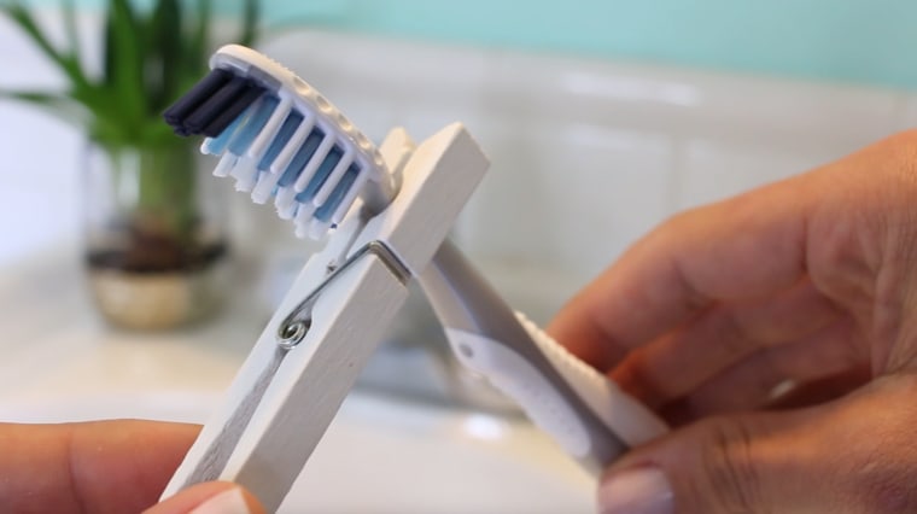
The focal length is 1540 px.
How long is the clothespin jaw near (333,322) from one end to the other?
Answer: 7.1 centimetres
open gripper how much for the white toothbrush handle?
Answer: 1.3 centimetres
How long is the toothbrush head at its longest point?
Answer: 3.2 centimetres
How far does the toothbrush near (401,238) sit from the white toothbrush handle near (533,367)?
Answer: 5.0 centimetres
